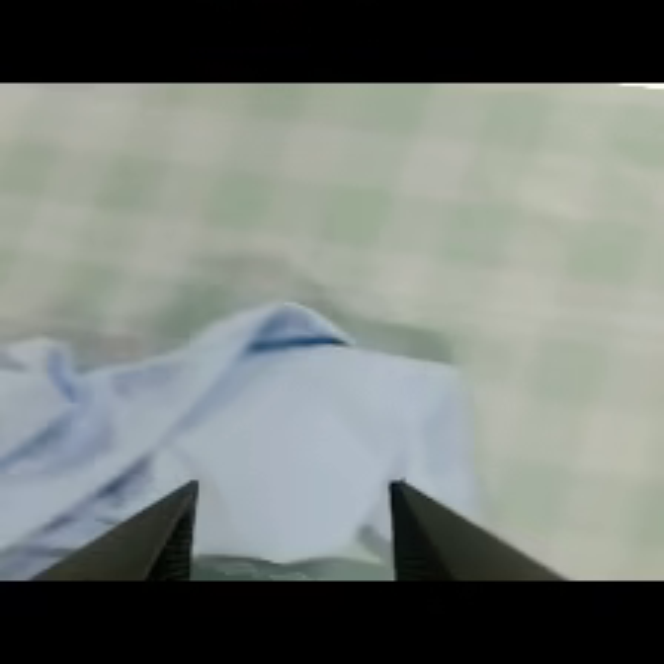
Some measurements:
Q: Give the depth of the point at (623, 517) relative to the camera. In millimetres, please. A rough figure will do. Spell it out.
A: Three hundred ninety-two millimetres.
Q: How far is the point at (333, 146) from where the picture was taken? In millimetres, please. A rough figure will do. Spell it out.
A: Four hundred forty-six millimetres.
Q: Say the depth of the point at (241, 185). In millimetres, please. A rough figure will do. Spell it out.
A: Four hundred fifty-two millimetres.
